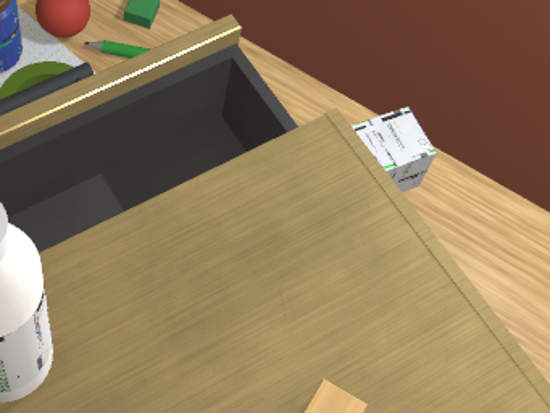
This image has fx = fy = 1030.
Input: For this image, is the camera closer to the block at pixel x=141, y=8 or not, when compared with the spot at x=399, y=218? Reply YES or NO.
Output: NO.
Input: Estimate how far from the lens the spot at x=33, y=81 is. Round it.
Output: 111 centimetres.
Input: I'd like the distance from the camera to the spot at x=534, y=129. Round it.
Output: 153 centimetres.
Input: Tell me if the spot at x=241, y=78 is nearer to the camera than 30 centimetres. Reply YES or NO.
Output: NO.
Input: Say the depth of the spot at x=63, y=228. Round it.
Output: 64 centimetres.
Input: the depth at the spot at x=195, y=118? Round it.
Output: 68 centimetres.
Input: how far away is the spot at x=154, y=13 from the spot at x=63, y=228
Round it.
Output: 61 centimetres.
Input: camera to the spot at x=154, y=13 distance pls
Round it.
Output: 121 centimetres.
